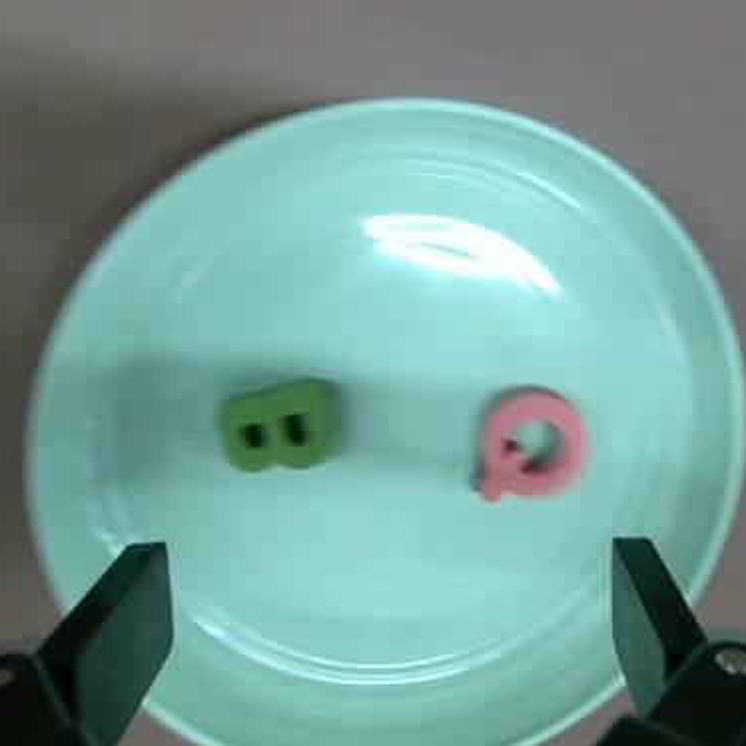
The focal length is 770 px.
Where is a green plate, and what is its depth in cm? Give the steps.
Location: (433, 256)
Opposite edges: (30, 424), (745, 424)
Size in pixels = 745 - 30 = 715 px
Real size ~ 19.6 cm
Distance from the camera = focal length * real size / size in pixels = 770 * 19.6 / 715 = 21.1 cm
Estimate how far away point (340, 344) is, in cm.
22.2
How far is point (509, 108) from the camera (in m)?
0.23
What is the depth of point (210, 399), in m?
0.22
